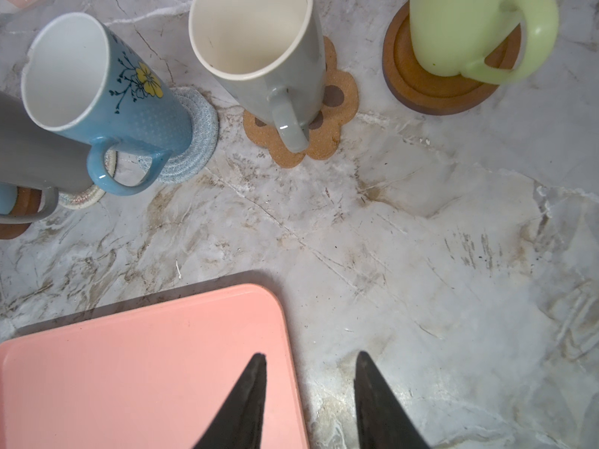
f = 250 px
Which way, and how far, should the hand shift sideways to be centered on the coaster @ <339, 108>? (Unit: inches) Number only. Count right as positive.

1.2

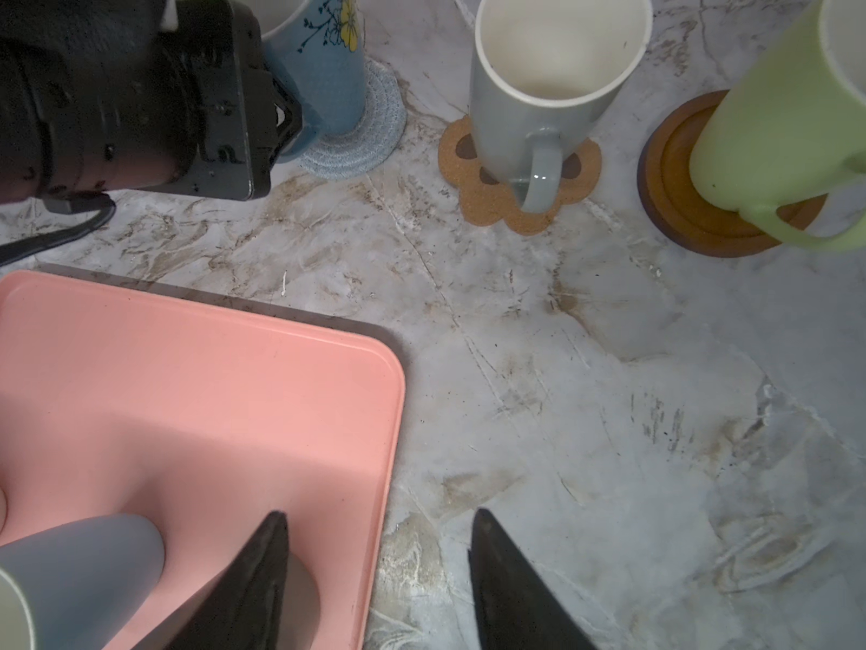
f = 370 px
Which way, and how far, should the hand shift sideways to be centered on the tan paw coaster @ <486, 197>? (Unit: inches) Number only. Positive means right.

3.3

